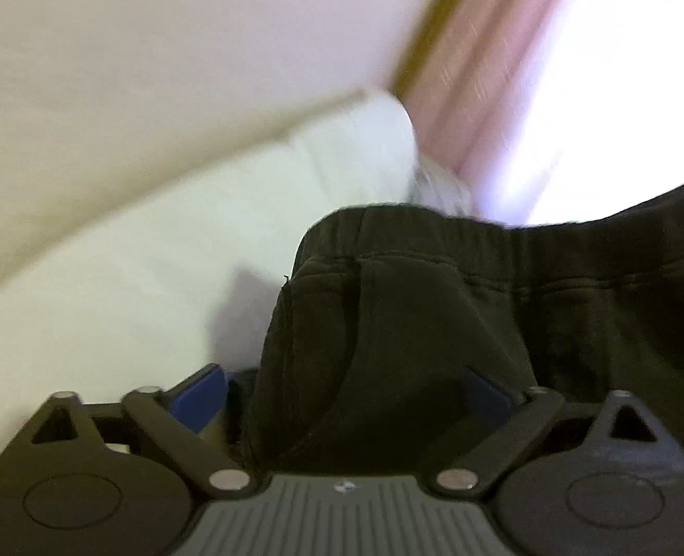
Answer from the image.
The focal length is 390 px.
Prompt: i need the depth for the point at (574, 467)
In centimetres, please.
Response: ~6.0 cm

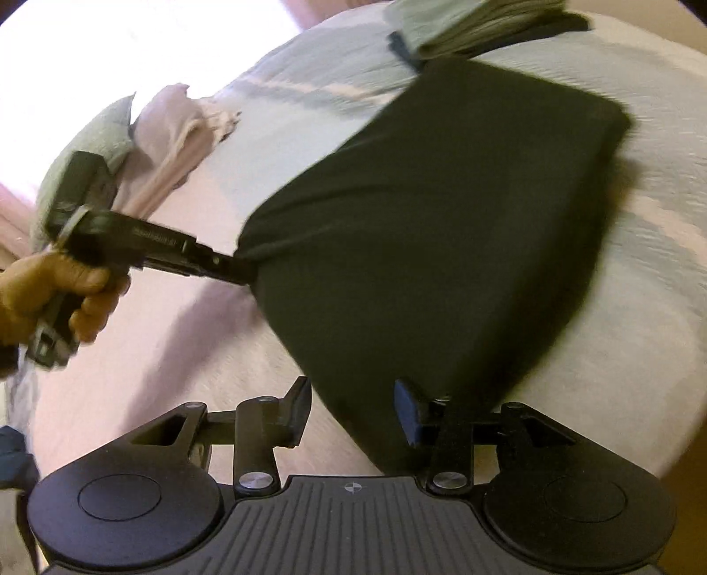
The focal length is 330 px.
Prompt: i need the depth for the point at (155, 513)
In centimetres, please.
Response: ~4.2 cm

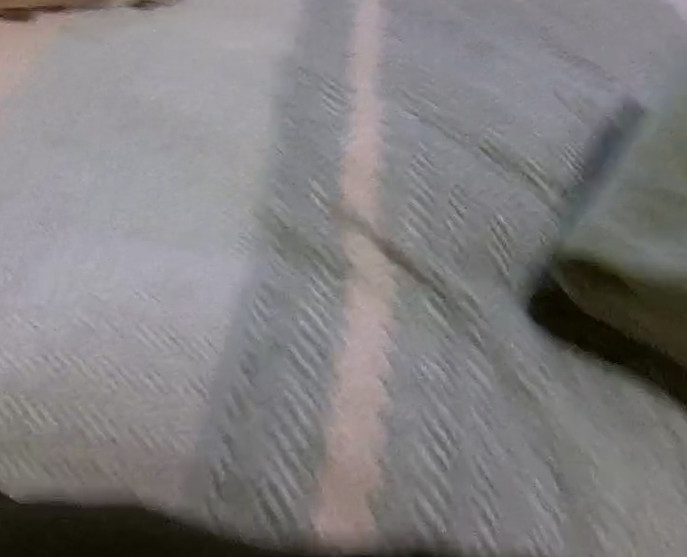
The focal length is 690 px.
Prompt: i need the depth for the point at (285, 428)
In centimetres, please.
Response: ~26.4 cm

